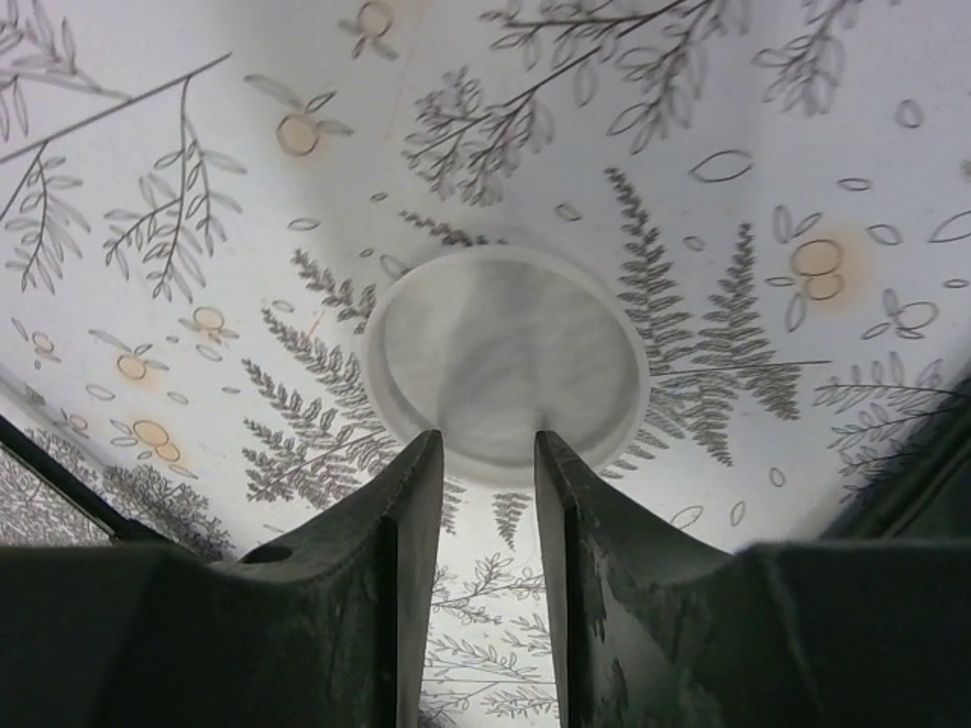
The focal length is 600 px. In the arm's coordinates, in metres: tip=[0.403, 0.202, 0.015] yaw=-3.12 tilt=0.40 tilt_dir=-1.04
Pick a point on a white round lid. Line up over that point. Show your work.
White round lid: at (496, 345)
Spot straight below the gripper: (488, 434)
Offset right in the picture ≈ 0.003 m
Offset up in the picture ≈ 0.027 m
Picture right, in the arm's axes = (cos(yaw), sin(yaw)) = (cos(-3.12), sin(-3.12)) = (-1.000, -0.022)
Picture up, in the arm's axes = (-sin(yaw), cos(yaw)) = (0.022, -1.000)
Move = offset right × picture right + offset up × picture up = 0.003 × (-1.000, -0.022) + 0.027 × (0.022, -1.000) = (-0.002, -0.027) m
Target = tip + move = (0.403, 0.202) + (-0.002, -0.027) = (0.401, 0.175) m
Length of the move = √((-0.002)² + (-0.027)²) = 0.027 m
Lined up before moving (within 0.02 m)? 0.027 ≥ 0.02, so no
